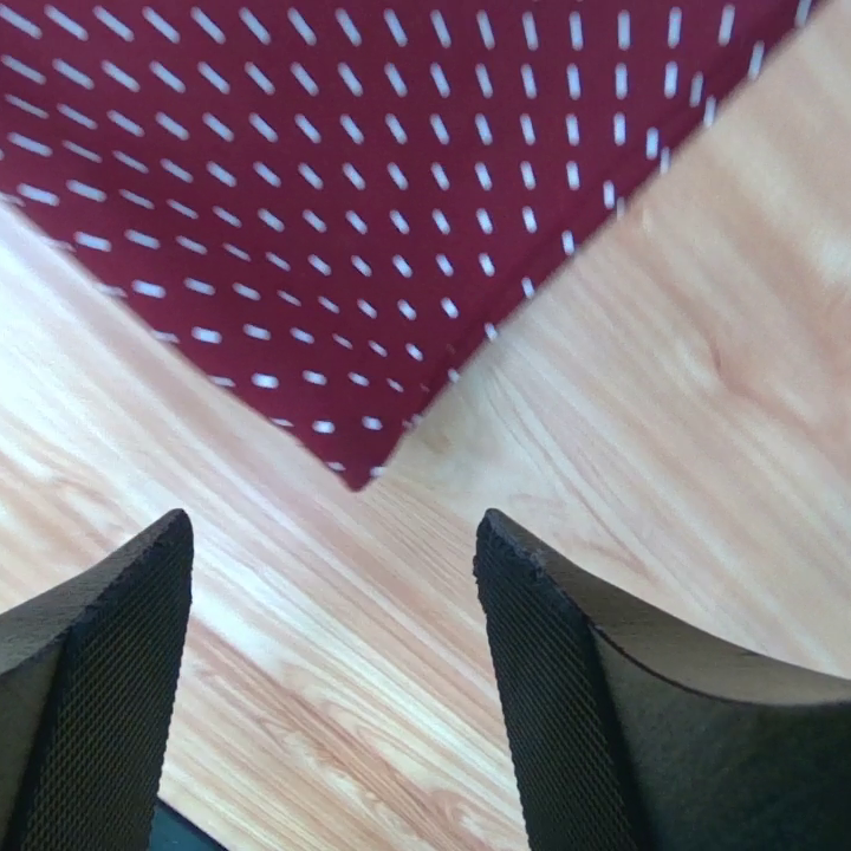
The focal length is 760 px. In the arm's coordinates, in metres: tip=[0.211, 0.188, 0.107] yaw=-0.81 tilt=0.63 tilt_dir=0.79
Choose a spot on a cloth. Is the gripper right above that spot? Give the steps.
Cloth: at (323, 175)
Going straight down, the gripper lands at: (349, 402)
Offset right in the picture ≈ -0.007 m
Offset up in the picture ≈ 0.069 m
Picture right, in the arm's axes = (cos(yaw), sin(yaw)) = (cos(-0.81), sin(-0.81)) = (0.689, -0.724)
Picture up, in the arm's axes = (-sin(yaw), cos(yaw)) = (0.724, 0.689)
Move = offset right × picture right + offset up × picture up = -0.007 × (0.689, -0.724) + 0.069 × (0.724, 0.689) = (0.045, 0.053) m
New position = tip + move = (0.211, 0.188) + (0.045, 0.053) = (0.256, 0.241) m
Distance to move = √(0.045² + 0.053²) = 0.070 m
Lined up (within 0.02 m)? 0.070 ≥ 0.02, so no
